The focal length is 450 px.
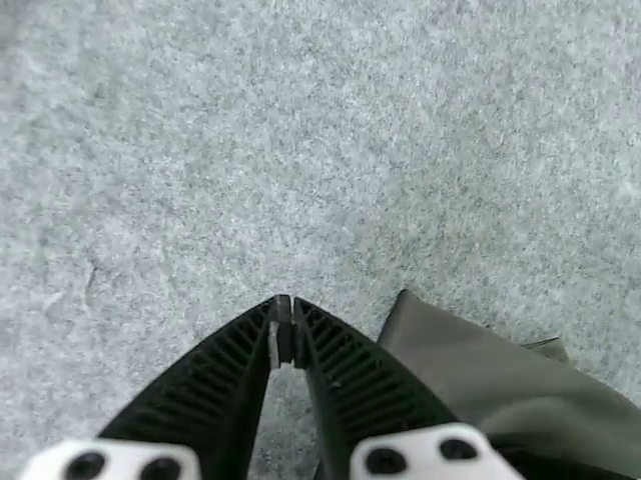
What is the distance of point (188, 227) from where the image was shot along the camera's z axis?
191 millimetres

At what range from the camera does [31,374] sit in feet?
0.603

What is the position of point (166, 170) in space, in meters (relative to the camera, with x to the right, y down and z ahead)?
(-0.058, -0.026, 0.185)

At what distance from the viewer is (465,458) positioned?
0.075 m

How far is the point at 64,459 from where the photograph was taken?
0.233 feet

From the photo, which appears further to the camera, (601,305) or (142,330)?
(601,305)

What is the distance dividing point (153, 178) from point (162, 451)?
0.428 ft

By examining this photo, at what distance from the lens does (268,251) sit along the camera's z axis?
0.660 ft

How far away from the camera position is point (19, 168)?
0.564 ft

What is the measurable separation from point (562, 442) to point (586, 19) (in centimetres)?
21.2

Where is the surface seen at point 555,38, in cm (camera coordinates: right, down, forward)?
(12.0, -9.6, 22.2)

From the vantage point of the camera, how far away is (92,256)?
18.3cm

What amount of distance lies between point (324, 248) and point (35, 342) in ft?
0.408

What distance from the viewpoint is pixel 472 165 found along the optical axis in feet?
0.723

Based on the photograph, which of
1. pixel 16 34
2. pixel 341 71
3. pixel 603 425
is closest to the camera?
pixel 16 34

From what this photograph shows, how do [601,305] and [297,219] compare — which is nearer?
[297,219]

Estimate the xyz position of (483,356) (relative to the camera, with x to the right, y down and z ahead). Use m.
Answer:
(0.084, 0.058, 0.219)

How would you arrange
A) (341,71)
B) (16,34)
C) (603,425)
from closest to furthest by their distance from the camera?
(16,34), (341,71), (603,425)

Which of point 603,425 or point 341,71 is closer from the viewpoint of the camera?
point 341,71

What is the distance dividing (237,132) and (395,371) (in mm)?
127

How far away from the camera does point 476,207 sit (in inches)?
8.80

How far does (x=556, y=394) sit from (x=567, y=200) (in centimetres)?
9.8

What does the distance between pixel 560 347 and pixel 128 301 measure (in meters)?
0.219
